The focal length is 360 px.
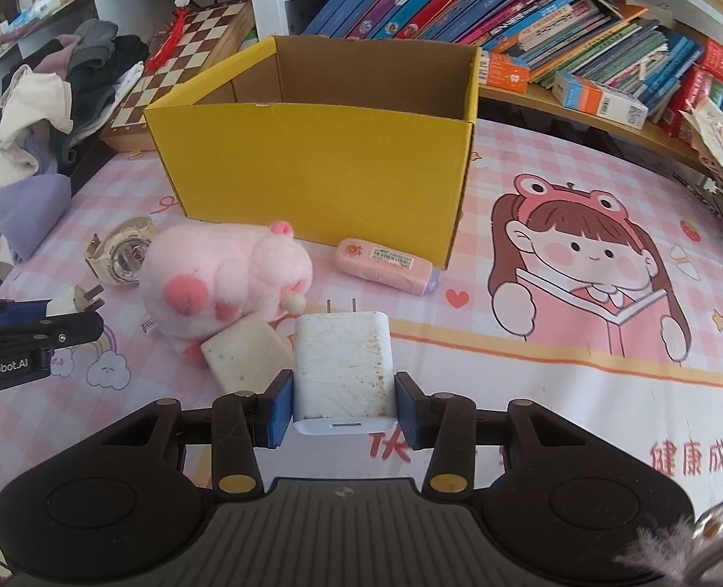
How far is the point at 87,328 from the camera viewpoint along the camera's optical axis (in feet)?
0.545

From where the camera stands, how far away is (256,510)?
48 millimetres

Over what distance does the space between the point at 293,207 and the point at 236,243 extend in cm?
7.2

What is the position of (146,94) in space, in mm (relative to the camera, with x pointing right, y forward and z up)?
(-296, 380, 281)

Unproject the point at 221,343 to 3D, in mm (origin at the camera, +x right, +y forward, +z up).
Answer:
(-79, 193, -29)

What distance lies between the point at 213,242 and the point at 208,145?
0.093 m

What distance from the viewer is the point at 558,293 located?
24.9 cm

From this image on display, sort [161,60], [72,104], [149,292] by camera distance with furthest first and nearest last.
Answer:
[161,60]
[72,104]
[149,292]

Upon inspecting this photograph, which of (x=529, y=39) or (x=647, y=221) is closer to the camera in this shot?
(x=647, y=221)

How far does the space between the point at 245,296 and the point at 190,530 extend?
0.525ft

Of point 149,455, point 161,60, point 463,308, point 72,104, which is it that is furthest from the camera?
point 161,60

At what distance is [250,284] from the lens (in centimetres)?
19.4

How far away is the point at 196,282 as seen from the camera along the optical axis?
0.542ft

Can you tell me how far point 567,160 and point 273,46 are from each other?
0.380 metres

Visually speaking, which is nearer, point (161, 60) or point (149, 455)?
point (149, 455)

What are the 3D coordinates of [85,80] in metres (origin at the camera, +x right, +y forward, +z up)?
(-0.423, 0.358, 0.335)

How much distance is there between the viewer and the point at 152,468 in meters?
0.053

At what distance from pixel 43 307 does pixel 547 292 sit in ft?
1.183

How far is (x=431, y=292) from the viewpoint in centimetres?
25.1

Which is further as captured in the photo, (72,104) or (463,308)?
(72,104)

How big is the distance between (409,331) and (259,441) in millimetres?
153

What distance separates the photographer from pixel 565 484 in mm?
52

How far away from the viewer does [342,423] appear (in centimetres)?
12.6
